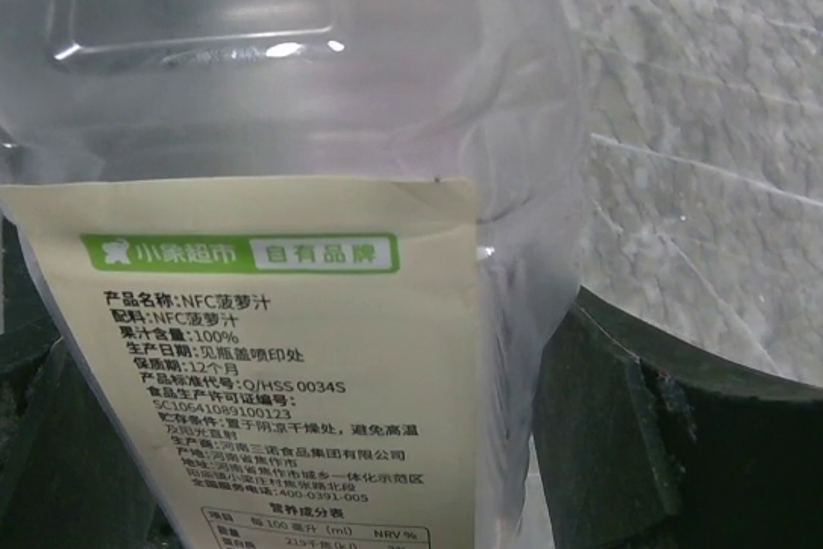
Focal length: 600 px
Operator: Whats the length of the yellow-green label @ (115, 254)
Give it in centimetres. Tell me briefly.
Robot: It measures roughly 3.4 cm.
Operator: I'd like to know the distance between the yellow-green label @ (115, 254) and the bottle @ (220, 3). Give it in centimetres. Tell me briefly.
Robot: Somewhere around 28.1 cm.
